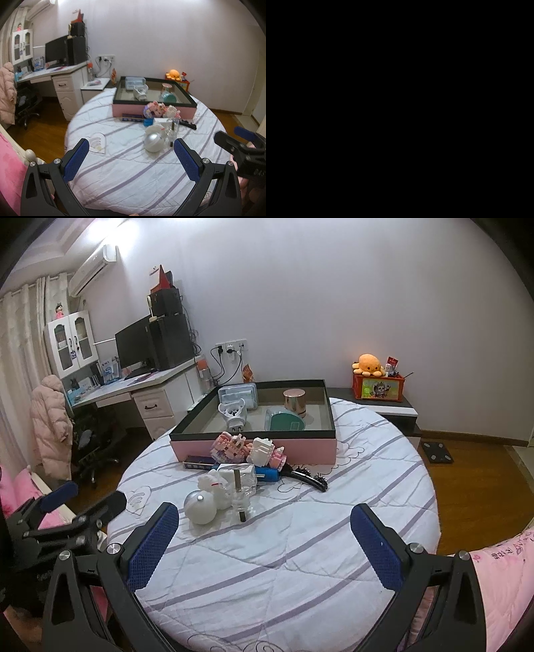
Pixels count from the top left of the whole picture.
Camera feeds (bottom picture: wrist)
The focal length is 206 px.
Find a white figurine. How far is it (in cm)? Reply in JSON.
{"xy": [217, 489], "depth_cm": 24.4}
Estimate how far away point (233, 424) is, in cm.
39.9
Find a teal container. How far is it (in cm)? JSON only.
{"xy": [285, 420], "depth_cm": 34.9}
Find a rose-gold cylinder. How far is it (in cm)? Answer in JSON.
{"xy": [294, 401], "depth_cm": 40.5}
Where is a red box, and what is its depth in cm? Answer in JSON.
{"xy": [377, 384], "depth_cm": 108.0}
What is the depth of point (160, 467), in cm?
36.0
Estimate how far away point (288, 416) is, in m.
0.35
